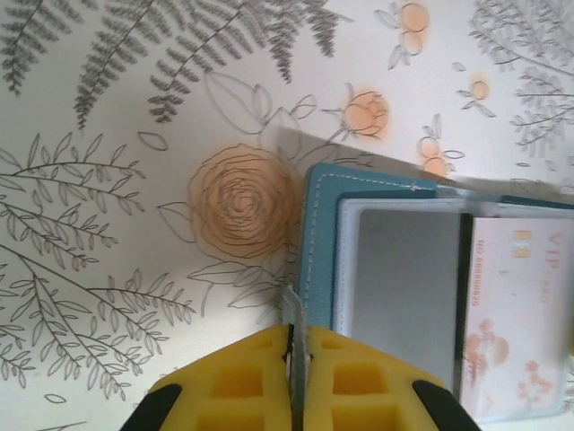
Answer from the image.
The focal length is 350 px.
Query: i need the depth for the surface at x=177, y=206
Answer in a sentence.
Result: The depth is 113 mm.
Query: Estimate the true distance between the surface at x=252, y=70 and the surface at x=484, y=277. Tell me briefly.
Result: Roughly 120 mm.
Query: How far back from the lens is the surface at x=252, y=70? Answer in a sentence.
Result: It's about 118 mm away.
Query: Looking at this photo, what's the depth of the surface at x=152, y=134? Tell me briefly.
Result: About 109 mm.
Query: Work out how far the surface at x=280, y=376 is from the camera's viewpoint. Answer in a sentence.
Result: I'd say 66 mm.
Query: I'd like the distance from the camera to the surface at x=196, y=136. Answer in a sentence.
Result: The camera is 114 mm from the surface at x=196, y=136.
